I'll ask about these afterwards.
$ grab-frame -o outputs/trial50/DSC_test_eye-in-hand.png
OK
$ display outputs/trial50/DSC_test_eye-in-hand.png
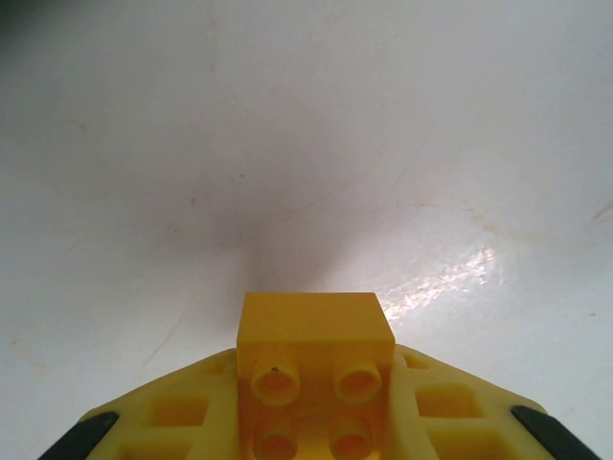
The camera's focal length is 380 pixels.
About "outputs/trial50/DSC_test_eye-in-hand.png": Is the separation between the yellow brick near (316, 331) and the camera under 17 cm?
yep
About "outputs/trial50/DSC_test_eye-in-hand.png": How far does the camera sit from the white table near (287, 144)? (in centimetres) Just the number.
12.0
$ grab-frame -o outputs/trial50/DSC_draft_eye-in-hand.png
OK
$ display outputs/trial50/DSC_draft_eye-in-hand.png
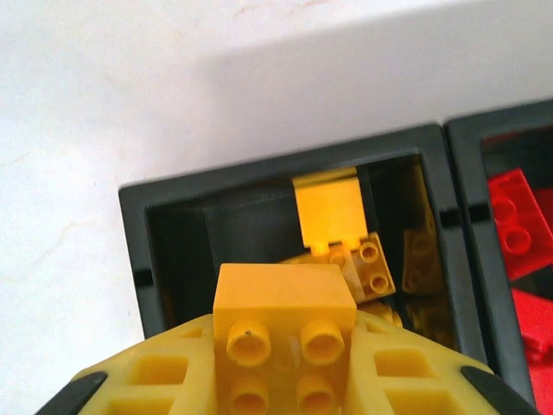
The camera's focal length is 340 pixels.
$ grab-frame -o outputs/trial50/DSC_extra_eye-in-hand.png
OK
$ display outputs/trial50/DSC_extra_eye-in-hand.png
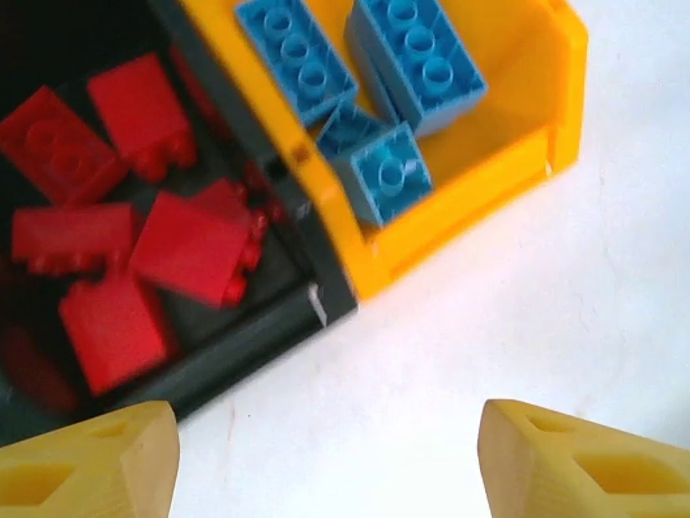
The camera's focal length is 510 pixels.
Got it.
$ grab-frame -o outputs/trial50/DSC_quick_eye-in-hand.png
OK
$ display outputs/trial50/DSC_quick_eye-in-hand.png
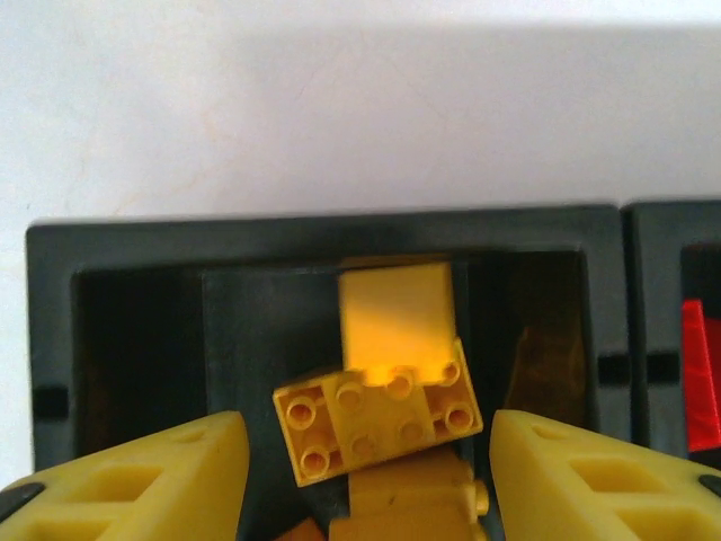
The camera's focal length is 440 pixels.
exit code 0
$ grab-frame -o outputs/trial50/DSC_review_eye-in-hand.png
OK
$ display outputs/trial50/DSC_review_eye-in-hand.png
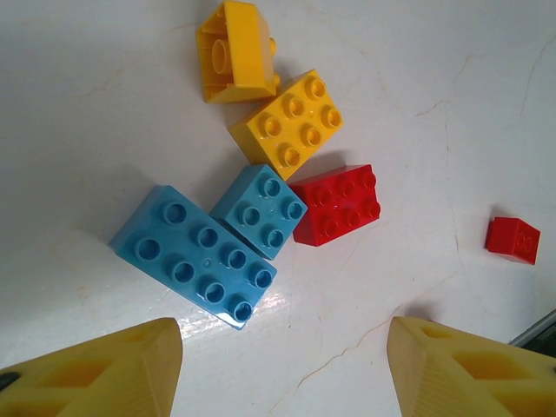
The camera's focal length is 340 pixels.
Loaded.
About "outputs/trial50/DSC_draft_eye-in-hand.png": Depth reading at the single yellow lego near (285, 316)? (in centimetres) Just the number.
7.3
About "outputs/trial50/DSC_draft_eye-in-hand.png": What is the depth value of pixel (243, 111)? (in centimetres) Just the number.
20.2
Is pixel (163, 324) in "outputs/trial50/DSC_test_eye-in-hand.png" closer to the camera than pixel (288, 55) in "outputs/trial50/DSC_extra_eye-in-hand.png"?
yep
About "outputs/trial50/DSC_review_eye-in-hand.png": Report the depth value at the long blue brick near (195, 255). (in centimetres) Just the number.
13.5
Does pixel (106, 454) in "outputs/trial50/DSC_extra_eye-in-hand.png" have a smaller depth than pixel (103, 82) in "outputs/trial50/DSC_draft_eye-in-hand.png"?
yep
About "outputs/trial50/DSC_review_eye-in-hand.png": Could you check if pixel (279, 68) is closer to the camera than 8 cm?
nope
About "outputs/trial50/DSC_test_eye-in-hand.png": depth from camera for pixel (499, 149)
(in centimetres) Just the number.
12.4
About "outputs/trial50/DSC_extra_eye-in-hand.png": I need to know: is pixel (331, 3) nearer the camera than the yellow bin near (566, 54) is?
nope
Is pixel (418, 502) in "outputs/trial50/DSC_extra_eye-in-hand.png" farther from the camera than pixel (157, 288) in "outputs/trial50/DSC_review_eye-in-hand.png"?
yep
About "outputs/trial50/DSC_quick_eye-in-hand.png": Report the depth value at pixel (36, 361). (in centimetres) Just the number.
8.3
